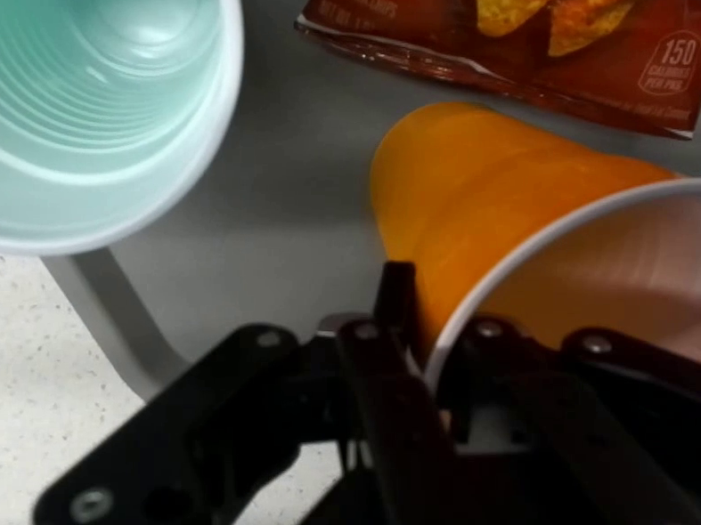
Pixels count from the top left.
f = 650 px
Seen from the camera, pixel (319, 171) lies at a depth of 25 centimetres.
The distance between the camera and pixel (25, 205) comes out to 14 centimetres.
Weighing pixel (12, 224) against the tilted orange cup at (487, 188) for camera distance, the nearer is pixel (12, 224).
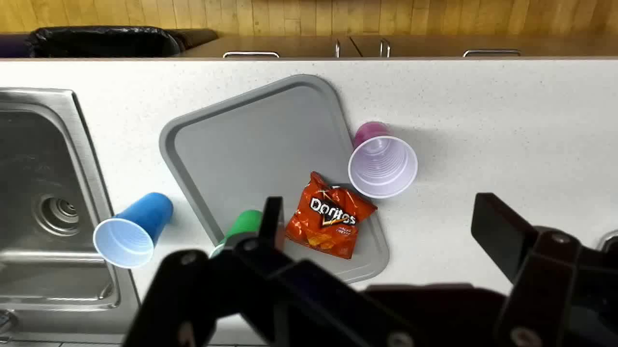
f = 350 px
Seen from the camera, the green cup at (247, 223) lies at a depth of 60 centimetres.
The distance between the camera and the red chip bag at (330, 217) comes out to 59 centimetres.
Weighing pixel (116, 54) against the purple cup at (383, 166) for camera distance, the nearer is the purple cup at (383, 166).
